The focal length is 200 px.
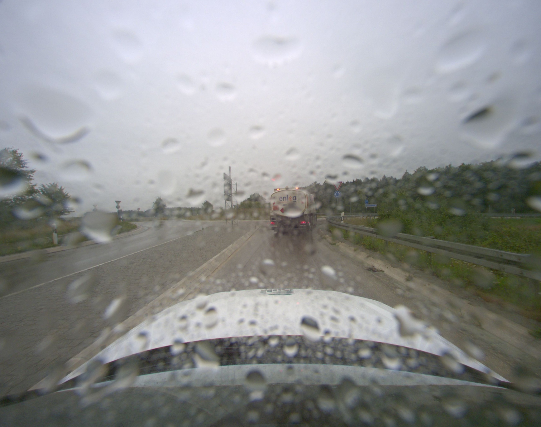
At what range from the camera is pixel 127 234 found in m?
15.0

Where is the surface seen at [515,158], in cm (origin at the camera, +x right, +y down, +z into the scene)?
(5346, -1173, 4487)

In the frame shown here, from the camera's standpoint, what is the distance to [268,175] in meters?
12.9

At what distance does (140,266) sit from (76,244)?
8.84 m

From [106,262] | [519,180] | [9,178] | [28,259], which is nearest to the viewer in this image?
[106,262]

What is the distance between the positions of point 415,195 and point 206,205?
171 ft

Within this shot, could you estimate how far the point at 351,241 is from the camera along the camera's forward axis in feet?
28.9

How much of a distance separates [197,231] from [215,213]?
20.7 meters

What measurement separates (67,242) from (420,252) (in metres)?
15.7

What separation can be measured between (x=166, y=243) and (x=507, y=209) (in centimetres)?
7013

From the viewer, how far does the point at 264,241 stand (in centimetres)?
1277

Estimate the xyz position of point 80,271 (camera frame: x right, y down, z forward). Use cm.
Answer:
(-476, 144, 497)

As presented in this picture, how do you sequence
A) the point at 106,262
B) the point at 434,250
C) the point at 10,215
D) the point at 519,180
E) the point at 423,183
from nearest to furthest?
the point at 434,250
the point at 106,262
the point at 10,215
the point at 423,183
the point at 519,180

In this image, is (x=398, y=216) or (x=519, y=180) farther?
(x=519, y=180)

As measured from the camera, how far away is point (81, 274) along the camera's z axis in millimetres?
4664

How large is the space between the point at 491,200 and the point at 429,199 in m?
44.6

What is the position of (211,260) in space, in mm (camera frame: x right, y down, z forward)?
(-1788, 1360, 5780)

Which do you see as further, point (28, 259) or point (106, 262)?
point (28, 259)

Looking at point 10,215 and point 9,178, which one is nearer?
point 9,178

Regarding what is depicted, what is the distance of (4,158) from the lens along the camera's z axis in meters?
14.5

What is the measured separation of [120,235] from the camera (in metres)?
14.1

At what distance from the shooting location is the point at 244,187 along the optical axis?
42.6 feet

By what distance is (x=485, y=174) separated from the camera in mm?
44880
